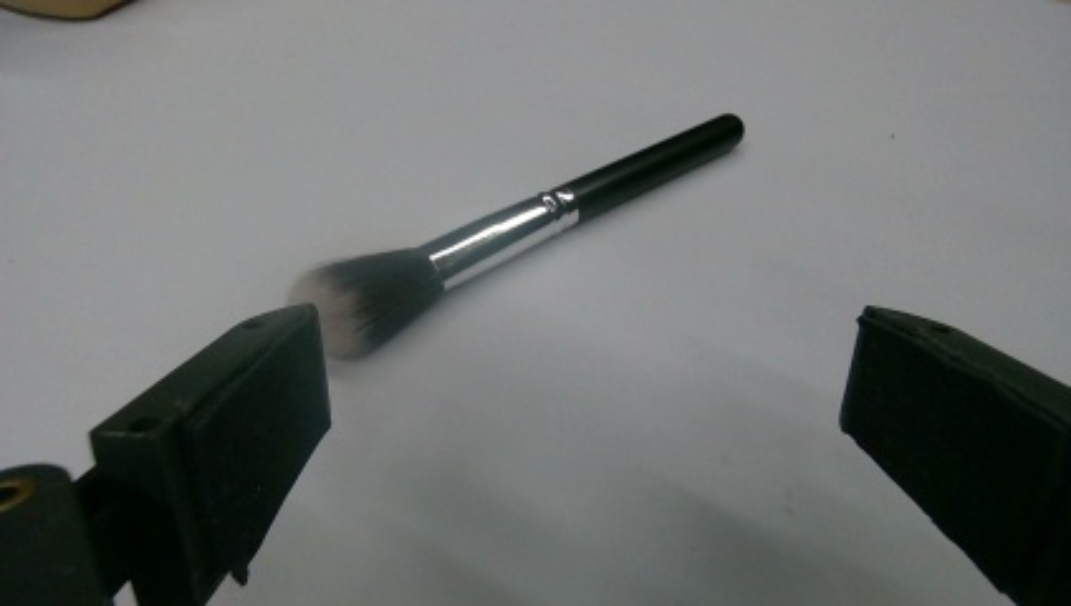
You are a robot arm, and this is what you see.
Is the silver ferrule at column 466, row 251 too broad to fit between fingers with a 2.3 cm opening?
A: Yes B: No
B

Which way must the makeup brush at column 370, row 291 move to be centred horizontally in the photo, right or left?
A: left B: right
B

